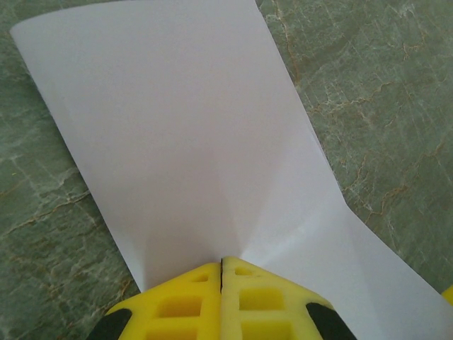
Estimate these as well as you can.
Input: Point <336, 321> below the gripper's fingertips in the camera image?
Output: Yes.
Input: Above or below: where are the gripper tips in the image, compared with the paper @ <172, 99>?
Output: In the image, the gripper tips are below the paper @ <172, 99>.
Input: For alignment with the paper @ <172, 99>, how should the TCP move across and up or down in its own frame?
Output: Move 19 mm left and 52 mm up.
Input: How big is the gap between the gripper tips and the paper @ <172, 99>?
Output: I estimate 62 mm.
